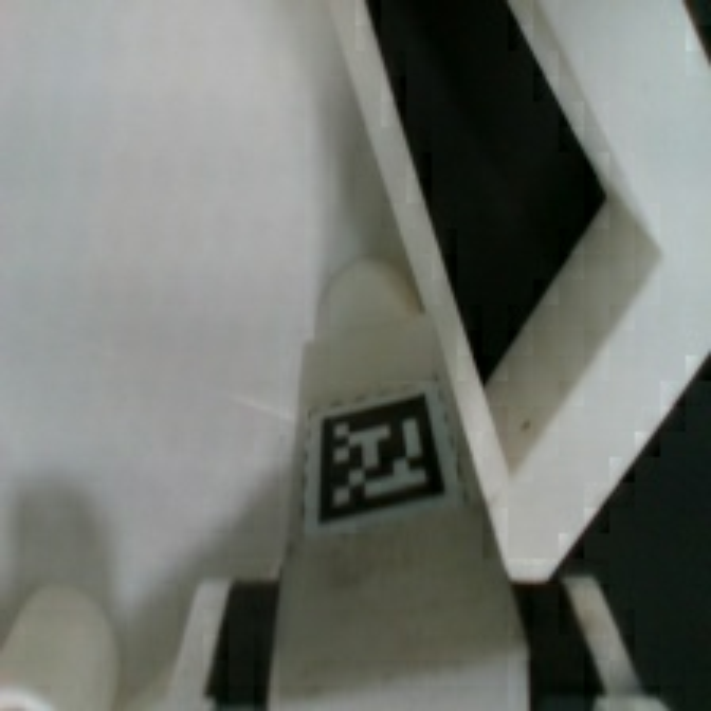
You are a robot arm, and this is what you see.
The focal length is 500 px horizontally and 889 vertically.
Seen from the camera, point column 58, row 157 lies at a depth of 11.6 centimetres.
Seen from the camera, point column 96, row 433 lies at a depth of 13.1 centimetres.
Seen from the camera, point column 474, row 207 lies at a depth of 13.5 centimetres.
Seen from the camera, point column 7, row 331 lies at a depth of 12.5 centimetres.
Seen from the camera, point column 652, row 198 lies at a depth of 10.8 centimetres.
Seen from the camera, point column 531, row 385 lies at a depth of 13.0 centimetres.
